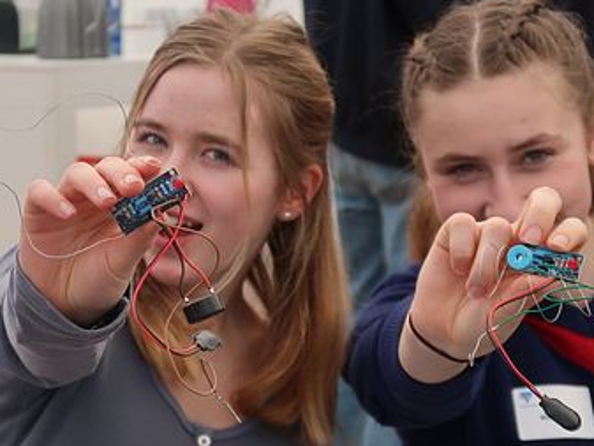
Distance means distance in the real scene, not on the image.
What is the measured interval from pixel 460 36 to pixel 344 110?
1.58 m

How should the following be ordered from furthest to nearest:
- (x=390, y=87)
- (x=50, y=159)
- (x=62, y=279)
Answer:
(x=50, y=159)
(x=390, y=87)
(x=62, y=279)

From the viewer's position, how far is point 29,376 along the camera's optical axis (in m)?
1.43

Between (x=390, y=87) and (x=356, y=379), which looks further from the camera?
(x=390, y=87)

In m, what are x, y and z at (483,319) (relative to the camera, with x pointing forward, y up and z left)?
(1.34, -0.09, -0.16)

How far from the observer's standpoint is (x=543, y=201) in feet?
4.04

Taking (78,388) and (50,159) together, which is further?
(50,159)

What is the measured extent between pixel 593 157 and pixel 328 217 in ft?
0.99

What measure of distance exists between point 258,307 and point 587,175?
0.40 m

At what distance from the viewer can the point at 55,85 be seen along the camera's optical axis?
381 cm

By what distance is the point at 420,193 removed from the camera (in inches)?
68.8

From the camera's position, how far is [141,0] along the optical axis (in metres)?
5.47

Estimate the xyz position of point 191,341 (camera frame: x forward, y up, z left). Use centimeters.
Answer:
(157, -12, 11)

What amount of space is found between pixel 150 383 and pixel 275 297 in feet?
0.70

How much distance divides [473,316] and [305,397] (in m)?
0.32

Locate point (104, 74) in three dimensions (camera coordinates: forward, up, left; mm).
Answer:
(4021, 394, 511)

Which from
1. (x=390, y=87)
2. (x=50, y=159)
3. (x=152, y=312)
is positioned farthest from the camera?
(x=50, y=159)

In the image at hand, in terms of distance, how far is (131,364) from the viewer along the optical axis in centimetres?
154

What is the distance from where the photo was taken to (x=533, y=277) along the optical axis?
1265mm

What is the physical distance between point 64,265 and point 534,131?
51 centimetres

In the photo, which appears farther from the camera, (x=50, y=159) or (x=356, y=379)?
(x=50, y=159)

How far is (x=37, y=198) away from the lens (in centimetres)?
125

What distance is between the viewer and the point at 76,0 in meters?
4.06
